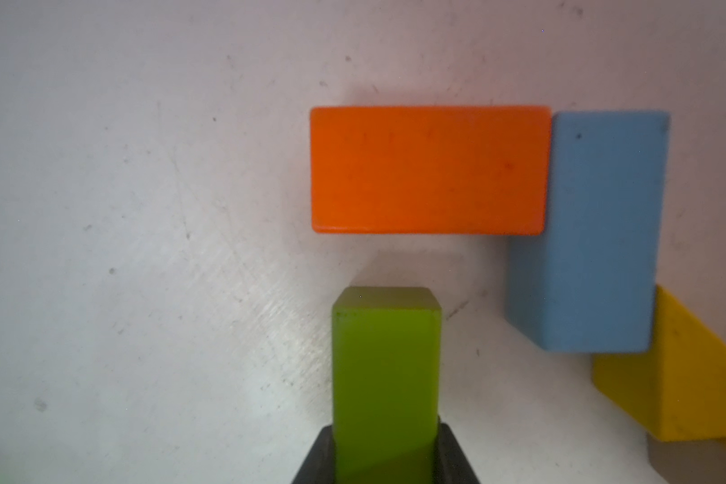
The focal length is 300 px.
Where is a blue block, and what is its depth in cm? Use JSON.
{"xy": [580, 270], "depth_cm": 8.1}
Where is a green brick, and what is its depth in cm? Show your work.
Location: (386, 324)
Endpoints: (333, 405), (437, 407)
Apparent span = sqrt((437 - 333)^2 + (407 - 405)^2) = 104 px
Real span: about 2.8 cm
Distance = focal length * real span / apparent span = 300 * 2.8 / 104 = 8.1 cm
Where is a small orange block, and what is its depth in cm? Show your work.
Location: (413, 169)
Endpoints: (312, 170), (547, 170)
Apparent span = 547 - 312 = 235 px
Real span: about 6.1 cm
Distance = focal length * real span / apparent span = 300 * 6.1 / 235 = 7.8 cm
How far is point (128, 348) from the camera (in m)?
0.116
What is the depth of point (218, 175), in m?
0.106
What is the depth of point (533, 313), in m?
0.089
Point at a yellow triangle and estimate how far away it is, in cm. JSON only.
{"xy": [685, 386], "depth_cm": 8.4}
